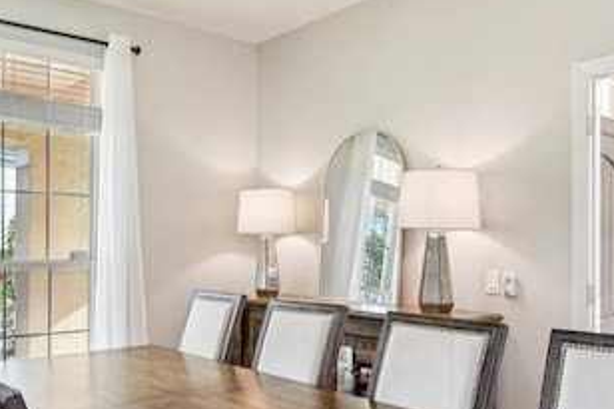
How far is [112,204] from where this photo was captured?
374cm

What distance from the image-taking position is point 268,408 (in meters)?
1.97

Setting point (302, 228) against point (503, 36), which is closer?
point (503, 36)

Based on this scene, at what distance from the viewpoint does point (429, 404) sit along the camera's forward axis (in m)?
2.06

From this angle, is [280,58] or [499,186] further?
[280,58]

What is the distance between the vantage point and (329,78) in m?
4.25

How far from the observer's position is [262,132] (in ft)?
15.5

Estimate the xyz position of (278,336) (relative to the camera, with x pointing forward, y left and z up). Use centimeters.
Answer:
(265, 13, -56)

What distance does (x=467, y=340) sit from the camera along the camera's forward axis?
81.5 inches

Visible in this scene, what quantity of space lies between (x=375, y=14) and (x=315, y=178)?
1.08 metres

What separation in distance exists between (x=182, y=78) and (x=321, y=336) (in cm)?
247

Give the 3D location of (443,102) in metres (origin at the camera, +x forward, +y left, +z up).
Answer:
(3.58, -0.73, 0.55)

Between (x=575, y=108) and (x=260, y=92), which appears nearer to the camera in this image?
(x=575, y=108)

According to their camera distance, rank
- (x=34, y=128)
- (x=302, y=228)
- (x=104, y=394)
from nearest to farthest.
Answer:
(x=104, y=394), (x=34, y=128), (x=302, y=228)

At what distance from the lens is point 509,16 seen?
10.9ft

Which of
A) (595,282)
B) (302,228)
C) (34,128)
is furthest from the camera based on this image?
(302,228)

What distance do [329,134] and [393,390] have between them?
2311 millimetres

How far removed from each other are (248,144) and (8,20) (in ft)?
6.01

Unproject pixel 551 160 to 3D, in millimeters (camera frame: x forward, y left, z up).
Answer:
(3128, -1138, 199)

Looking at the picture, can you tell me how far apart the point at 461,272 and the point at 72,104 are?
8.05 ft

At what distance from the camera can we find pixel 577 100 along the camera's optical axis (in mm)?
3047

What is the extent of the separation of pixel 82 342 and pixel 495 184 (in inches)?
101

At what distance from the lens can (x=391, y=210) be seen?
3796 mm
